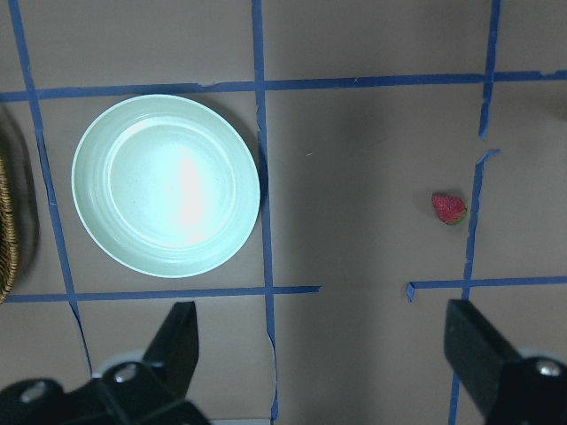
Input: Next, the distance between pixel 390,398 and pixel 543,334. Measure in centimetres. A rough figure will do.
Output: 21 centimetres
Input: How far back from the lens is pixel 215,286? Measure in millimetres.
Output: 500 millimetres
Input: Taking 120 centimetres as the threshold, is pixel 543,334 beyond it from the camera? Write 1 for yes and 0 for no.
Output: 0
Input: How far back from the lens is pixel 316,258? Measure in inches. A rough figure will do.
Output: 19 inches
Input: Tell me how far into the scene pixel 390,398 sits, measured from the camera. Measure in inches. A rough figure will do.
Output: 22 inches
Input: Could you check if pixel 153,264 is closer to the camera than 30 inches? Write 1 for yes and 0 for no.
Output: 1
